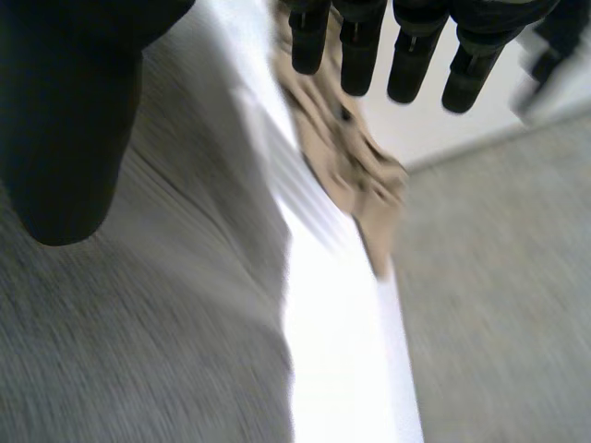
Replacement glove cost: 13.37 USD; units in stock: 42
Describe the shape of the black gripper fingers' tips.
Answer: The black fingers have rounded, blunt tips.
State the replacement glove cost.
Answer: The replacement glove cost is 13.37 USD.
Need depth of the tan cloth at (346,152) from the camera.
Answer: 20.3 in
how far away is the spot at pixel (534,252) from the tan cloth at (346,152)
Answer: 16.6 in
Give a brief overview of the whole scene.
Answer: Black robotic fingers reach in from the top of a blurry, tilted view. Below them are a grey fabric-like surface, a bright white surface and a crumpled tan cloth, with a speckled grey-beige area on the right.
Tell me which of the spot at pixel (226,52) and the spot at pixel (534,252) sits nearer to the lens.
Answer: The spot at pixel (226,52)
